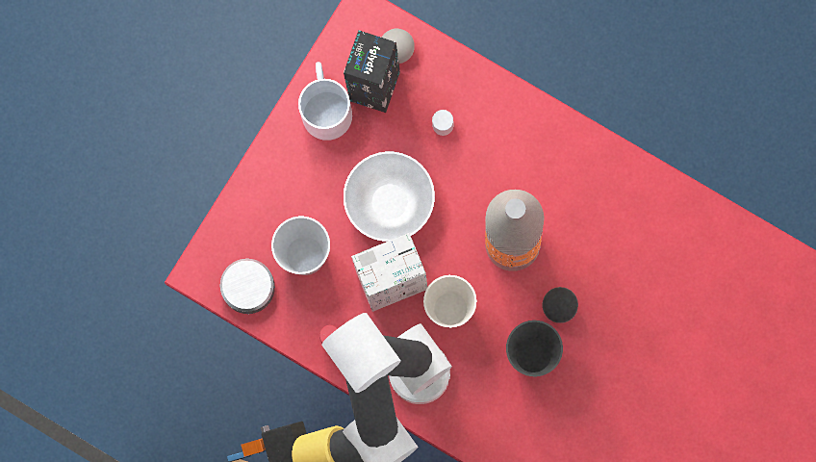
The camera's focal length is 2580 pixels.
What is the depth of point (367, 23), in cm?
417.5
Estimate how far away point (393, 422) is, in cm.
356.0
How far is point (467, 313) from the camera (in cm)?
407.4
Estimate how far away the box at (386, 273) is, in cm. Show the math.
Physical span ≈ 9.7 cm
Edge pixels: (361, 284), (420, 260)
Span in the image = √((420 − 361)² + (284 − 260)²) = 64 px
Distance = focal length × physical span ÷ span in the image = 2580 × 9.7 ÷ 64 = 391.0 cm
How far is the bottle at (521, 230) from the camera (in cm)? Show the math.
Physical span ≈ 8.5 cm
Edge pixels: (485, 230), (542, 230)
Span in the image = 542 − 485 = 57 px
Distance = focal length × physical span ÷ span in the image = 2580 × 8.5 ÷ 57 = 384.7 cm
